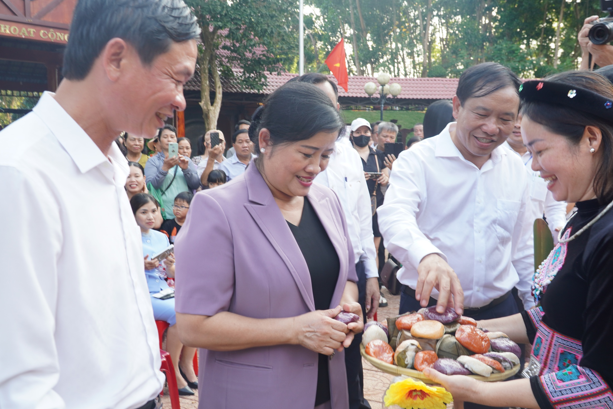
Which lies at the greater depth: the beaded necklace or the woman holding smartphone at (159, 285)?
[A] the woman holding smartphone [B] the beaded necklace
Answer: [A] the woman holding smartphone
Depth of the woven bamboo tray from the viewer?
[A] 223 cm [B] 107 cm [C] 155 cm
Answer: [C] 155 cm
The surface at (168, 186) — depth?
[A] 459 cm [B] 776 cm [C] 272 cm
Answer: [A] 459 cm
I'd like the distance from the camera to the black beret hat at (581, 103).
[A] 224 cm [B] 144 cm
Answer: [B] 144 cm
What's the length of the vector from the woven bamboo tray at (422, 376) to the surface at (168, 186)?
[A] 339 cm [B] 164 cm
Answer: [A] 339 cm
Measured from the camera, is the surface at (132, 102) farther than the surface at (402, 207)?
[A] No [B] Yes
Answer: [A] No
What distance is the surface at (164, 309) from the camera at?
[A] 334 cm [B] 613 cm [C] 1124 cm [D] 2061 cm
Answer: [A] 334 cm
